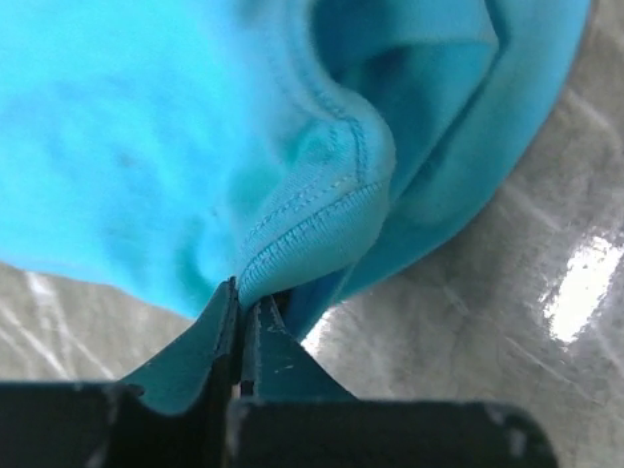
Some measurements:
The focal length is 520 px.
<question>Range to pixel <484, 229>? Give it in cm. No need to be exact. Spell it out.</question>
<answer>sixteen centimetres</answer>
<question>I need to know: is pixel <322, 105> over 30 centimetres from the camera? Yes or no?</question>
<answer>no</answer>
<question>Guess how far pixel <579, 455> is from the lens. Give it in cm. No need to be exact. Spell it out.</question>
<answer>seventeen centimetres</answer>
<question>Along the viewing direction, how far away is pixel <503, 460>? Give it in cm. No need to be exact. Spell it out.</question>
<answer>three centimetres</answer>
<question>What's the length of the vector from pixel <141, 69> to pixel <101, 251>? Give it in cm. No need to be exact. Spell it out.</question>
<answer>six centimetres</answer>
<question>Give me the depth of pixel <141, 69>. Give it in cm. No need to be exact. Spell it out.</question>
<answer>sixteen centimetres</answer>
